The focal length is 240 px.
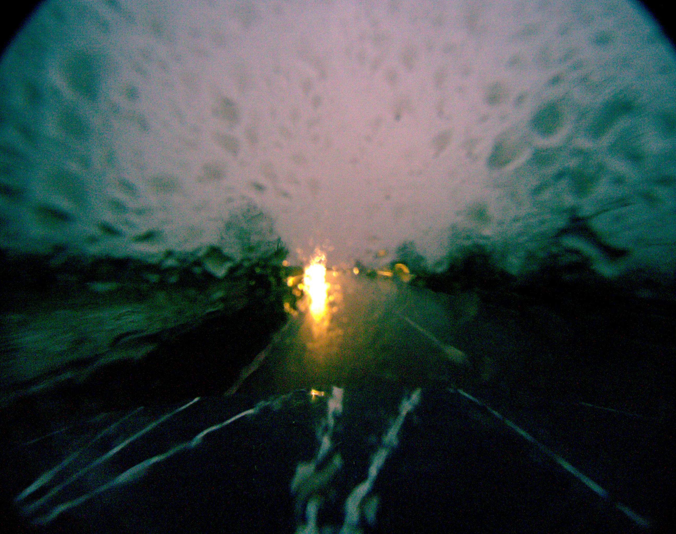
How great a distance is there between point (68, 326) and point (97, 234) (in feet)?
55.5

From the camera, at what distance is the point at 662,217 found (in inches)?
740

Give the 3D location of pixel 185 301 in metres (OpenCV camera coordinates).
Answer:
(-20.96, 4.34, 32.27)

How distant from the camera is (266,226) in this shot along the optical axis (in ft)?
62.8

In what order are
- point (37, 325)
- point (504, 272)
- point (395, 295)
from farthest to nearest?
point (504, 272)
point (37, 325)
point (395, 295)

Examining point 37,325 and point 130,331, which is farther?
point 37,325

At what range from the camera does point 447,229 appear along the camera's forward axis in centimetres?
2098

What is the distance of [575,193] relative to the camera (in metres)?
22.2

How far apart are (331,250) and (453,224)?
20522mm

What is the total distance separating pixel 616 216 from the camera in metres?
19.5

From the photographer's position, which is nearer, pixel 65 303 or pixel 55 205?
pixel 55 205

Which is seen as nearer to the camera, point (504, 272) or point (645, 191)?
point (645, 191)

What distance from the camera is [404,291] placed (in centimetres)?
1379

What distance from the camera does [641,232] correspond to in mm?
19487

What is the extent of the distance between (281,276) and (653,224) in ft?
125

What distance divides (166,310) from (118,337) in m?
11.8

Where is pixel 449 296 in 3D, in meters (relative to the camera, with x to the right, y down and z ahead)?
(5.42, 1.31, 11.67)

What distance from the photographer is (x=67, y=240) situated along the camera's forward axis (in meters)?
5.04

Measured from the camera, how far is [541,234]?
21444 millimetres

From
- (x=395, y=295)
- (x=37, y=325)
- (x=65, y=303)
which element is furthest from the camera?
(x=65, y=303)

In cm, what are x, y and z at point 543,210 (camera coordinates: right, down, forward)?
(1976, -574, 2292)

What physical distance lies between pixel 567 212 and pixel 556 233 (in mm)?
2210

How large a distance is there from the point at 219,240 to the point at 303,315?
16218mm
